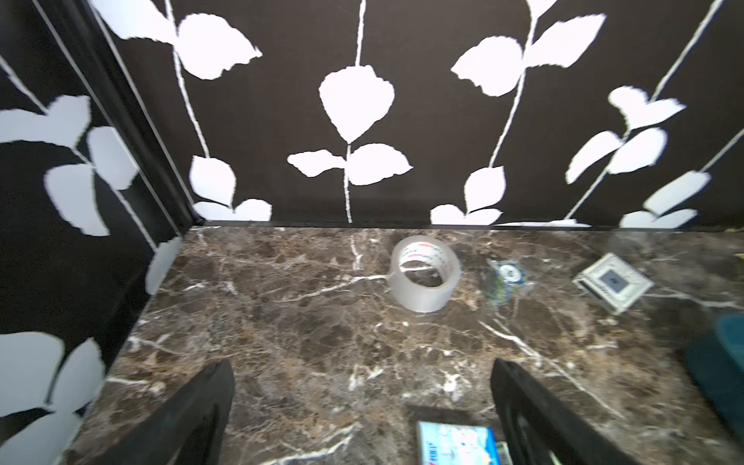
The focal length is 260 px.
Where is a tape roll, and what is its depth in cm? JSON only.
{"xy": [424, 249], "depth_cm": 41.1}
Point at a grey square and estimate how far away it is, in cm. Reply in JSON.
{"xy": [610, 278], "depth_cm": 40.1}
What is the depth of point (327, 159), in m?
0.420
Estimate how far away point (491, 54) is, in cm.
33.0
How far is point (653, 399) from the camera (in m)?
0.308
